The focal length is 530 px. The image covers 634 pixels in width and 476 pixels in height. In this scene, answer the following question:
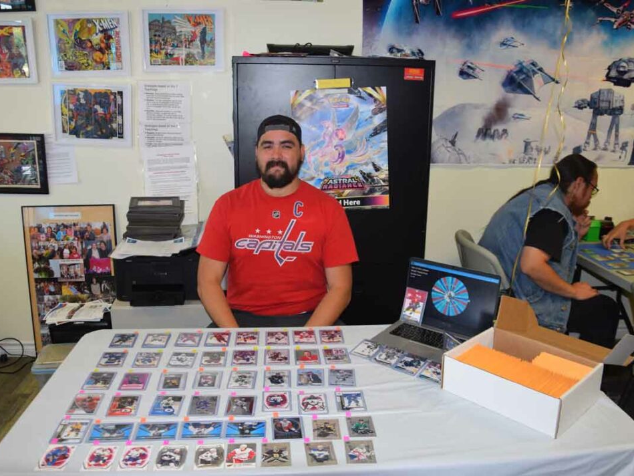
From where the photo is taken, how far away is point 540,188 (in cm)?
242

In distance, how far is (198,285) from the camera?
2213mm

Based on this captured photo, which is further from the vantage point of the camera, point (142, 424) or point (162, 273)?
point (162, 273)

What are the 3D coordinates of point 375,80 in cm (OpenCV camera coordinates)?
(28, -75, 256)

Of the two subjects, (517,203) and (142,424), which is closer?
(142,424)

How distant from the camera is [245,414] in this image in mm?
1298

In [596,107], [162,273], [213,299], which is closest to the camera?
[213,299]

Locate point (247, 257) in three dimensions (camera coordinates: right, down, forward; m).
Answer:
(-0.29, 0.08, 2.21)

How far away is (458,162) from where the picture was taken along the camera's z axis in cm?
307

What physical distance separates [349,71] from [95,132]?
1407mm

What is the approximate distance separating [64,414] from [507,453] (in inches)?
40.8

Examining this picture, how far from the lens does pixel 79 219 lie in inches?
117

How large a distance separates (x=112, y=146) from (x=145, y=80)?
0.40 m

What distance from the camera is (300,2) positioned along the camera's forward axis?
9.20ft

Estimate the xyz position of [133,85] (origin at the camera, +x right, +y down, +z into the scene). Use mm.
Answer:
(-974, -812, 2844)

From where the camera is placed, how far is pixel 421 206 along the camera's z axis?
8.91 feet

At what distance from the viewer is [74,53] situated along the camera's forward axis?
279cm

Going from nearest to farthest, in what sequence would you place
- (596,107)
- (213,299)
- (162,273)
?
1. (213,299)
2. (162,273)
3. (596,107)

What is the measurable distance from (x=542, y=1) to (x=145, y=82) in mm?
2182

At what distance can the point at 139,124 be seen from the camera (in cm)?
289

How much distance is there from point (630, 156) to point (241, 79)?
2.31 metres

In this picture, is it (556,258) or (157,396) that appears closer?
(157,396)

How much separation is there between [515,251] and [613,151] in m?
1.23
